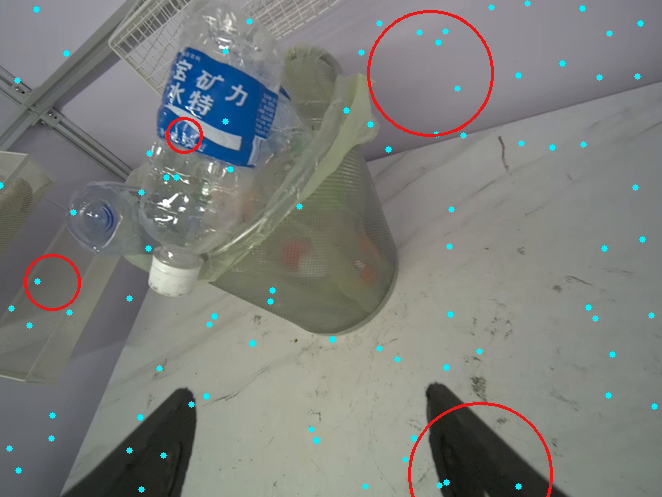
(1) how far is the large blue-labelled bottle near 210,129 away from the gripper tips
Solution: 13.9 centimeters
